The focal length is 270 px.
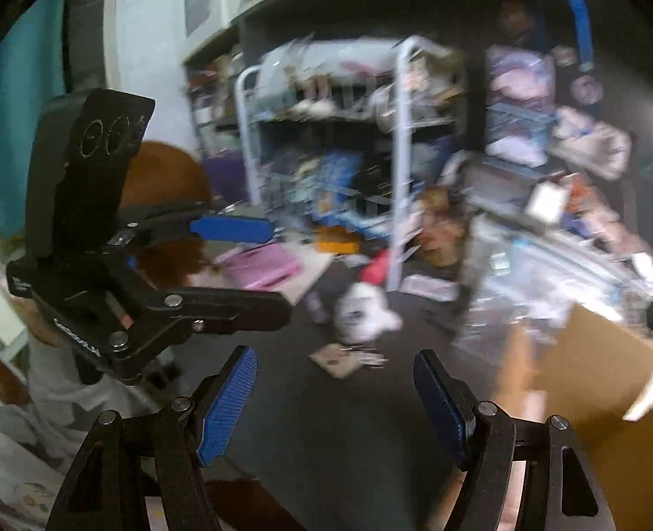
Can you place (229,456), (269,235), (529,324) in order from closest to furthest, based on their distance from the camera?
(269,235)
(229,456)
(529,324)

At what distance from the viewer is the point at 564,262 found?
10.24 inches

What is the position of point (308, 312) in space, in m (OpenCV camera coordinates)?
(-0.026, 0.069, 0.400)

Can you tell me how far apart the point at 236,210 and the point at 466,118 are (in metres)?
0.494

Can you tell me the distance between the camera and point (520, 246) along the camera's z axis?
0.298 metres

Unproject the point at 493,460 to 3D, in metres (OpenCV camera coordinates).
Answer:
(0.044, 0.050, 0.048)

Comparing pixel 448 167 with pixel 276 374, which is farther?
pixel 448 167

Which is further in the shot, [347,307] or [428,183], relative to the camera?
[428,183]

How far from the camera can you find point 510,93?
23.9cm

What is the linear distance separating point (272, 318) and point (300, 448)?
0.199 metres

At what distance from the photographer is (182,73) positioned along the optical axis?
65.6 centimetres

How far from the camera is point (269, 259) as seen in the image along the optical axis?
1.493ft

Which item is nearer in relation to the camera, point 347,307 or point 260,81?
point 347,307

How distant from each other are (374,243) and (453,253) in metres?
0.169

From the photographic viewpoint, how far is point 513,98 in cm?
24.3

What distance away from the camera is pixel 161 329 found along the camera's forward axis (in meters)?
0.090

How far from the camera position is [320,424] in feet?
0.849

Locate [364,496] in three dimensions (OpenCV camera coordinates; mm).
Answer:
(36, 217, 189)

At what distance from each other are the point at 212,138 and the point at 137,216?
62.0 cm

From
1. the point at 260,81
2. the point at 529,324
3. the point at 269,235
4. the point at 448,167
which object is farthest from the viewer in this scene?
the point at 260,81

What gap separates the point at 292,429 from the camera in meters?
0.255

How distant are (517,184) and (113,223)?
42.9 centimetres

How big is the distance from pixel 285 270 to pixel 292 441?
26.7cm
